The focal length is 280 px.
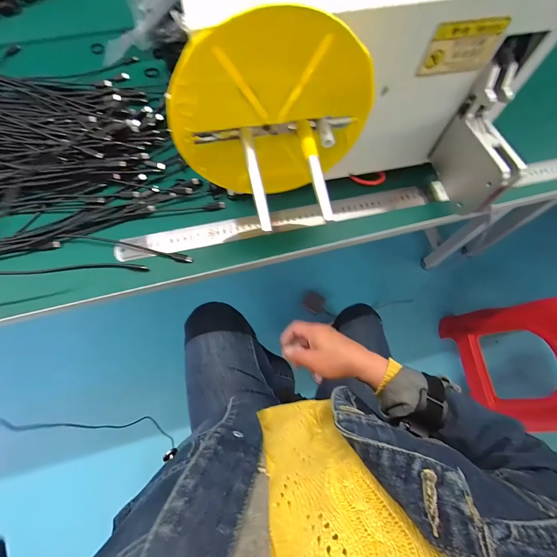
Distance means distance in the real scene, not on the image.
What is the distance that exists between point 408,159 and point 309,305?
27.46 inches

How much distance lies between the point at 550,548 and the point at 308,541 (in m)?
0.117

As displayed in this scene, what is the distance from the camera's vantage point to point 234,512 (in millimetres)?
149

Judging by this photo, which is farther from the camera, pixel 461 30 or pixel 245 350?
pixel 245 350

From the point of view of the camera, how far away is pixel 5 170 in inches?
17.02

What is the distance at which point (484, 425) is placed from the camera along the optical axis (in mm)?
296

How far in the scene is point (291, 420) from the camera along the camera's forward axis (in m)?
0.297

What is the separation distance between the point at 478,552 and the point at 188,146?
0.358m

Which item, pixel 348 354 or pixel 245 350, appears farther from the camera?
pixel 245 350

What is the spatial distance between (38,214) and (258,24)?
0.437m

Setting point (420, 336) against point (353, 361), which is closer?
point (353, 361)

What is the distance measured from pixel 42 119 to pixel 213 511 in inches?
24.17

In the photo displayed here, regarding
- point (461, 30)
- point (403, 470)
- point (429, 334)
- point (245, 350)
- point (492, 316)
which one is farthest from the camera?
point (429, 334)

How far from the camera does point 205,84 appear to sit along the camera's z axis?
0.773ft

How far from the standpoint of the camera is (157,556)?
12.6 cm

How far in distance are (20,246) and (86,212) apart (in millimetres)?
98

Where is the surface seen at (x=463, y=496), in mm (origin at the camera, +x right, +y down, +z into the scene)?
(96, 113, 146)

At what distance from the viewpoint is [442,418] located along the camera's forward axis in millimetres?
315

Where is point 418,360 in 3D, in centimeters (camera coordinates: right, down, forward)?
(65.1, 38.2, 131.2)

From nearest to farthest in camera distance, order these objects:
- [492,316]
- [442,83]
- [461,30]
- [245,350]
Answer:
1. [461,30]
2. [442,83]
3. [245,350]
4. [492,316]

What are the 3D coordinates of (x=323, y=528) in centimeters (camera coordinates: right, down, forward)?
(2.5, 14.1, 15.9)

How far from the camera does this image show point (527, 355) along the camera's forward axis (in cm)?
90.3

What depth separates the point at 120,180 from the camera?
1.483ft
